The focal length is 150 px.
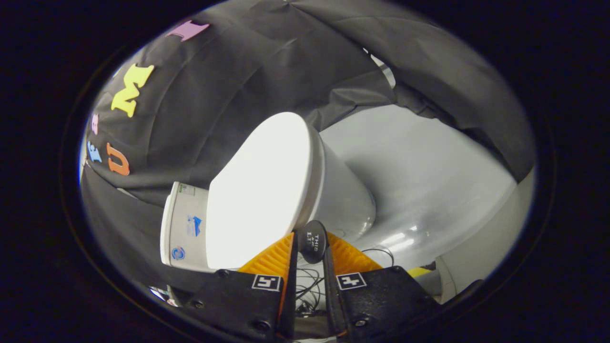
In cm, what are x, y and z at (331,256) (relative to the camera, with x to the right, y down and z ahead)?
(1.6, 6.9, 9.5)

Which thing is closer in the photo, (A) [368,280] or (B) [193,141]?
(A) [368,280]

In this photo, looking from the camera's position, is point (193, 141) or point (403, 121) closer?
point (403, 121)

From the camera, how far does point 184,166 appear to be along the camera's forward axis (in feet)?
2.757

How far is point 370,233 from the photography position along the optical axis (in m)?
0.415

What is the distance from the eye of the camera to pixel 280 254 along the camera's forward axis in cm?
10.2

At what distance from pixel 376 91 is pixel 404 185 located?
1.761 ft

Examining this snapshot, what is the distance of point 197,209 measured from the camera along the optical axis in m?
0.433

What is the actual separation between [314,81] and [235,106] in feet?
1.496

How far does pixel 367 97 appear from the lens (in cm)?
64.4

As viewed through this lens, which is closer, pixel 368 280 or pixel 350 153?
pixel 368 280

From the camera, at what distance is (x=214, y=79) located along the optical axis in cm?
50.7

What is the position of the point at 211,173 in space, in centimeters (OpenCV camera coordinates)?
(-74.4, -0.6, 100.2)

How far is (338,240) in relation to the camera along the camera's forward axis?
4.84 inches

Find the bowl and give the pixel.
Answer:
[346,195]

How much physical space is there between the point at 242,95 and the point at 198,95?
263 mm

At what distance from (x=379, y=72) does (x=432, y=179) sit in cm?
59.3

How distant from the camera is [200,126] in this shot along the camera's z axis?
693mm

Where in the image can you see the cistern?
[183,228]

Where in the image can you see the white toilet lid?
(260,191)

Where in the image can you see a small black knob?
(314, 240)
